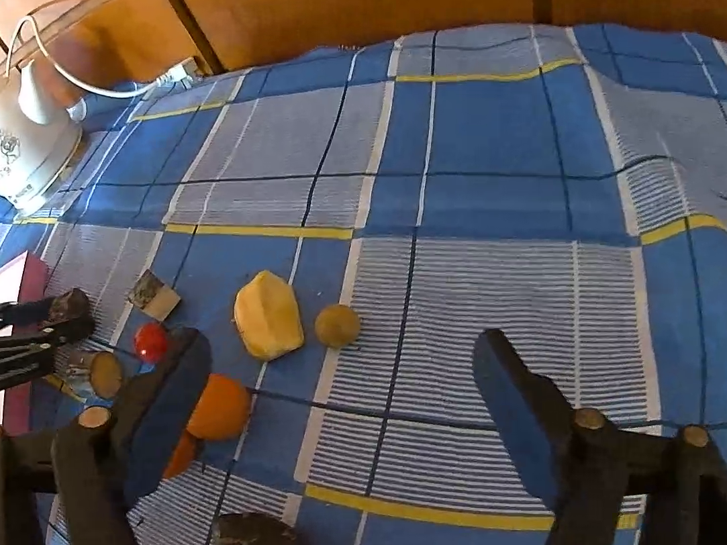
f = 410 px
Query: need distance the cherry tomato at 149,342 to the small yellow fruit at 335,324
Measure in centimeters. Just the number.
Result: 12
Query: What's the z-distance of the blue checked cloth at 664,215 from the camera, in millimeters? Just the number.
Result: 181
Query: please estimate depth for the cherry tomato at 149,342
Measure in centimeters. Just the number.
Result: 24
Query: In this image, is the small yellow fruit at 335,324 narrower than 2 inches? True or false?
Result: true
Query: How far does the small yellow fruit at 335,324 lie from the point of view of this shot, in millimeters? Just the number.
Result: 210
